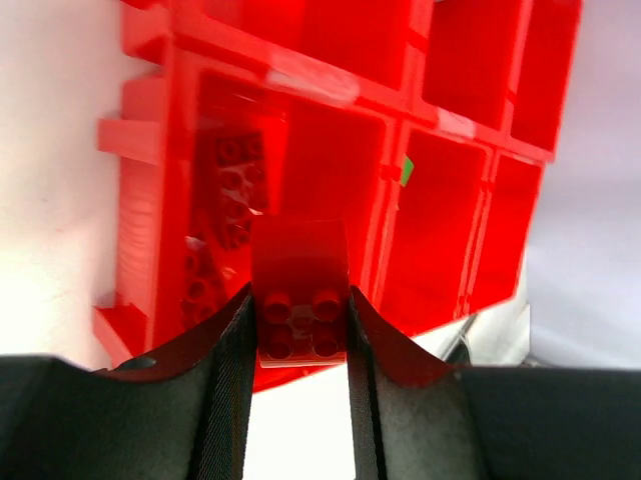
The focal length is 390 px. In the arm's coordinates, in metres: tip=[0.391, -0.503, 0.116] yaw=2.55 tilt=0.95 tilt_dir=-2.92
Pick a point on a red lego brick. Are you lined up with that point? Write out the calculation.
Red lego brick: pixel (299, 285)
Spot straight below the gripper: (197, 246)
Offset right in the picture ~ -0.013 m (measured parallel to the ground, though from here the point appears right of the landing spot)
Offset up in the picture ~ 0.008 m (measured parallel to the ground, though from here the point appears below the landing spot)
Picture right, in the arm's axes = (cos(yaw), sin(yaw)) = (cos(2.55), sin(2.55)) = (-0.830, 0.558)
Picture up, in the arm's axes = (-sin(yaw), cos(yaw)) = (-0.558, -0.830)
Move = offset right * picture right + offset up * picture up = -0.013 * (-0.830, 0.558) + 0.008 * (-0.558, -0.830) = (0.006, -0.014) m
New position = tip + move = (0.391, -0.503) + (0.006, -0.014) = (0.397, -0.517) m
Length of the move = sqrt(0.006**2 + (-0.014)**2) = 0.015 m
Lined up (within 0.02 m)? 0.015 < 0.02, so yes
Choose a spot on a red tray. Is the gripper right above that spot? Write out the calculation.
Red tray: pixel (151, 141)
Spot straight below the gripper: (197, 246)
Offset right in the picture ~ -0.040 m
Offset up in the picture ~ 0.055 m
Picture right, in the arm's axes = (cos(yaw), sin(yaw)) = (cos(2.55), sin(2.55)) = (-0.830, 0.558)
Picture up, in the arm's axes = (-sin(yaw), cos(yaw)) = (-0.558, -0.830)
Move = offset right * picture right + offset up * picture up = -0.040 * (-0.830, 0.558) + 0.055 * (-0.558, -0.830) = (0.003, -0.068) m
New position = tip + move = (0.391, -0.503) + (0.003, -0.068) = (0.394, -0.571) m
Length of the move = sqrt(0.003**2 + (-0.068)**2) = 0.068 m
Lined up (within 0.02 m)? 0.068 >= 0.02, so no
